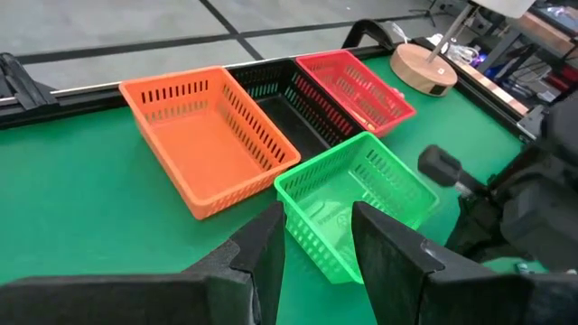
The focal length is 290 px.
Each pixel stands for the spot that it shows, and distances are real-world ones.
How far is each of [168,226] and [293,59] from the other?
0.266 meters

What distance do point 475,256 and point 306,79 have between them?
27.7 centimetres

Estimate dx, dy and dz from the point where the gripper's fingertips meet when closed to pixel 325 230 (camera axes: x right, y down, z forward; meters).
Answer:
(0.026, 0.051, 0.200)

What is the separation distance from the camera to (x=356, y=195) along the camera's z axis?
1.154 feet

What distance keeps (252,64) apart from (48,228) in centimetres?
26.5

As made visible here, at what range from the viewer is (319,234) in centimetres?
24.2

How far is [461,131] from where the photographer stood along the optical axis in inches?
20.81

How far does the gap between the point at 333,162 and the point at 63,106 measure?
281 millimetres

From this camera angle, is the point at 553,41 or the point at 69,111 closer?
the point at 69,111

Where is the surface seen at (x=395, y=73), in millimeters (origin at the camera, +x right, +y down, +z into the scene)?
(209, -183, 588)

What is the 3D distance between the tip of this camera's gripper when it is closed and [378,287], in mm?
35

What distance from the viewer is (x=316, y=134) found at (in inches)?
15.50

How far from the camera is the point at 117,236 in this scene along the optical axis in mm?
245

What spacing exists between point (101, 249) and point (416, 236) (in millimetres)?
251

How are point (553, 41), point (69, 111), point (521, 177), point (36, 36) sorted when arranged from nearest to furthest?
point (521, 177) → point (69, 111) → point (36, 36) → point (553, 41)

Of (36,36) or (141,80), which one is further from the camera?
(36,36)

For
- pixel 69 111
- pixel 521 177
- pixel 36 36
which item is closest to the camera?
pixel 521 177

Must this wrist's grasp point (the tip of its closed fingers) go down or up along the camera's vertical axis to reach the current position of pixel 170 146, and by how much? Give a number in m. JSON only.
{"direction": "up", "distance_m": 0.038}

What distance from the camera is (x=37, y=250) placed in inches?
8.72

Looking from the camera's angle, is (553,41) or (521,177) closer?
(521,177)

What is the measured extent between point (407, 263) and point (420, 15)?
388.9cm

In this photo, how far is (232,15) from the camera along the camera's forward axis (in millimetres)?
2045

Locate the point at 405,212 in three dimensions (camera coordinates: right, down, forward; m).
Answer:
(0.132, 0.056, 0.339)

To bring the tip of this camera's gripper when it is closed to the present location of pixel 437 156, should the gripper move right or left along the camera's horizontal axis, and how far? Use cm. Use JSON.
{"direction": "right", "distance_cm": 12.2}

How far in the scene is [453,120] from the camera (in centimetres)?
54.7

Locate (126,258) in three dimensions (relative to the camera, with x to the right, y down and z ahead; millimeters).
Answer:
(-134, 77, 237)

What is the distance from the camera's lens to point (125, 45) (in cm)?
155.3
